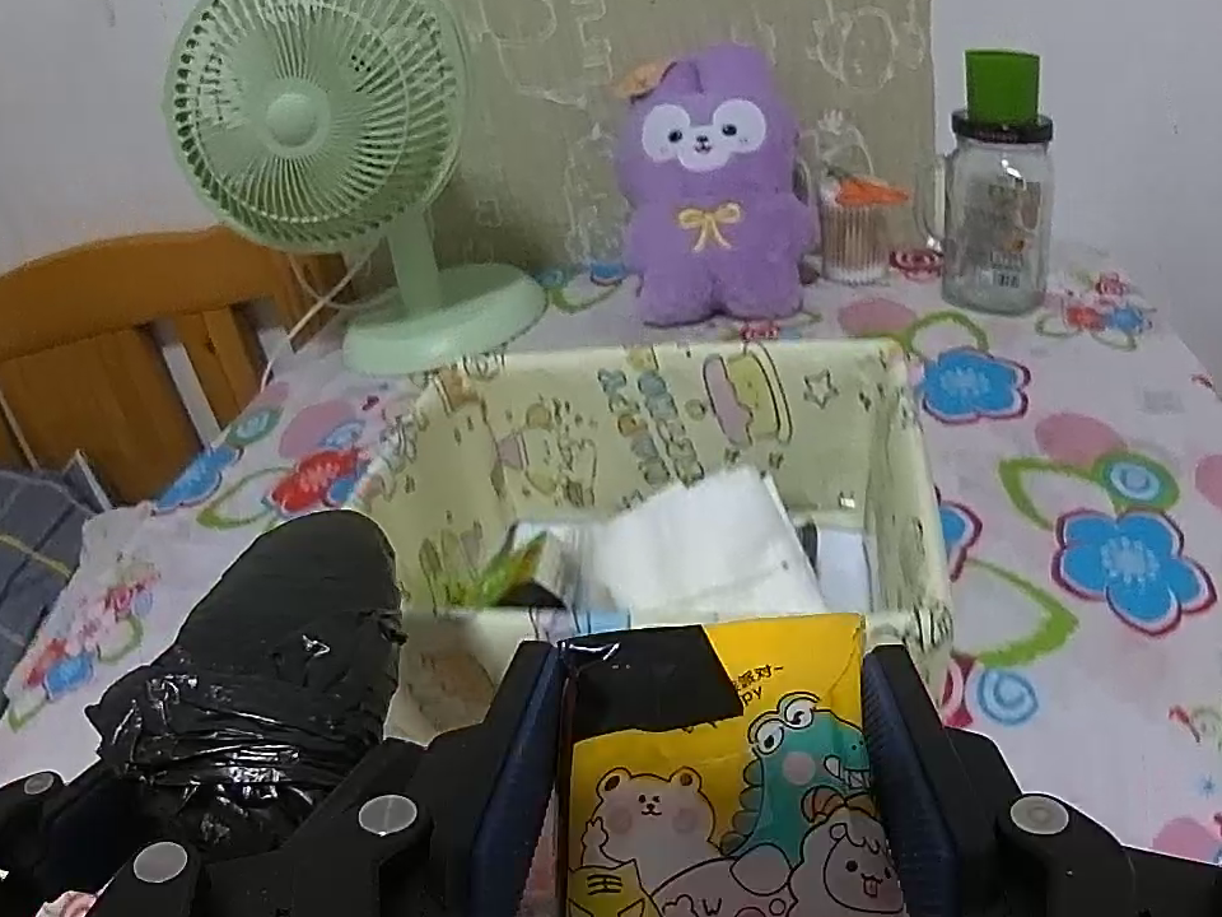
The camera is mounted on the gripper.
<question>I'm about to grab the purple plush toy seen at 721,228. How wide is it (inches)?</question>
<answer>Around 4.9 inches.</answer>
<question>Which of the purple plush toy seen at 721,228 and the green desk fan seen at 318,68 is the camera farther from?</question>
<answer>The purple plush toy.</answer>
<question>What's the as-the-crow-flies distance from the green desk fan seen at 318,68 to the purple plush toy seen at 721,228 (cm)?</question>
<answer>Around 29.0 centimeters.</answer>
